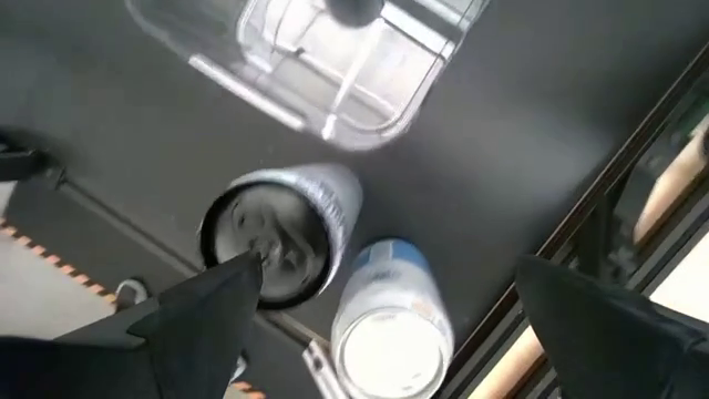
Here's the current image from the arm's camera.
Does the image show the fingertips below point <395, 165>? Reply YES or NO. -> YES.
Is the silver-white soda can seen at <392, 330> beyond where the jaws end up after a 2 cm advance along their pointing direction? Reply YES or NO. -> YES
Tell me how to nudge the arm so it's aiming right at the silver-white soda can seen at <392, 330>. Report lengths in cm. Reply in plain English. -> Needs 0.8 cm to the right and 6.9 cm down to point at the silver-white soda can seen at <392, 330>.
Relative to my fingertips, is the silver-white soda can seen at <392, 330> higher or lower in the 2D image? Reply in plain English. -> In the 2D image, the silver-white soda can seen at <392, 330> appears lower than the fingertips.
